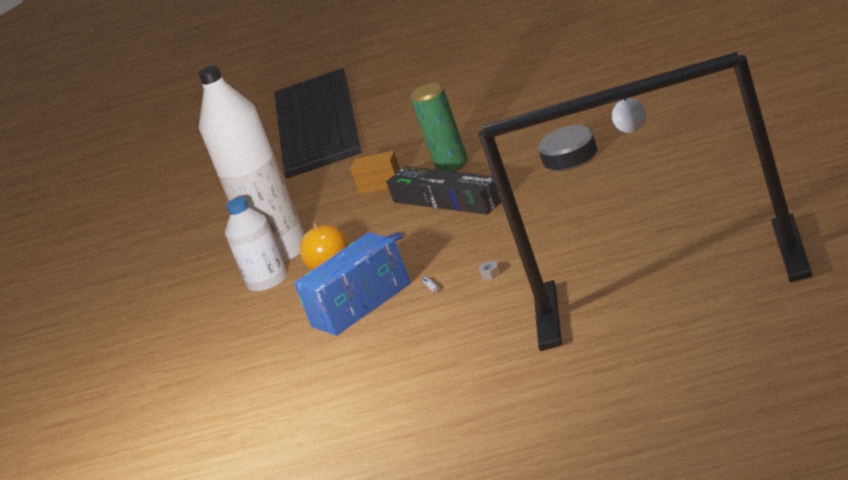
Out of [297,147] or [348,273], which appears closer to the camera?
[348,273]

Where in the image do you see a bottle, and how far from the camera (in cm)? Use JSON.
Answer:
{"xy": [253, 246], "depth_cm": 317.1}

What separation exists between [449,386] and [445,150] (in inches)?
24.66

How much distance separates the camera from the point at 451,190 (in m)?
3.21

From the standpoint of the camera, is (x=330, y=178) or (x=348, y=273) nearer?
(x=348, y=273)

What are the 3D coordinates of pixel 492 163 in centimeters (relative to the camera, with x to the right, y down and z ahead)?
(8.7, -9.7, 275.2)

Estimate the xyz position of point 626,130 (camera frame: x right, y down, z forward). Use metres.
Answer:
(0.253, -0.137, 2.721)

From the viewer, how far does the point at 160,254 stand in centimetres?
342.8

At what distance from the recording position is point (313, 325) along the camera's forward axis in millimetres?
3046

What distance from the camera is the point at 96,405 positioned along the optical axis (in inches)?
120.26

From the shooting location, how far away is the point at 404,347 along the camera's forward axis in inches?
114.96

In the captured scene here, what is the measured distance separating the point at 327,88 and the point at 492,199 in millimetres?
666

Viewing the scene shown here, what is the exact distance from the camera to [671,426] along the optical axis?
8.378 ft

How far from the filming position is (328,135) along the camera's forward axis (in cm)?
359.2

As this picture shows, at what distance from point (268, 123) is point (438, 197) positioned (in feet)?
2.00

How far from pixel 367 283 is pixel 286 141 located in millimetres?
652

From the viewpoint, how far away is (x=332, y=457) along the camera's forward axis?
2733 millimetres

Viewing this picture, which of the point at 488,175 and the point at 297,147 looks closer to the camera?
the point at 488,175

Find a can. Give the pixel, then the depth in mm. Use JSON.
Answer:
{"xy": [439, 127], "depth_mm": 3312}
